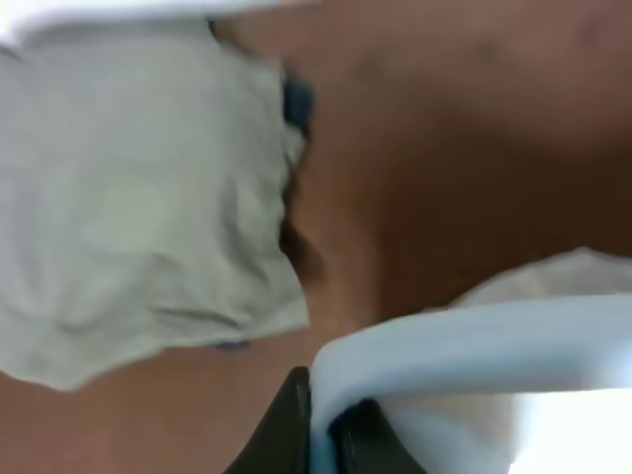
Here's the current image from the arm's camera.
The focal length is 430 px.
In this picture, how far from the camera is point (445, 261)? 359 mm
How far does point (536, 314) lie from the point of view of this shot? 90 mm
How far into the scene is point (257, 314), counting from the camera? 299 mm
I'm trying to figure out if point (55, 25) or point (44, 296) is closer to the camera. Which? point (44, 296)
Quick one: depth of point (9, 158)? 336 mm
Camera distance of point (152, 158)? 326 mm
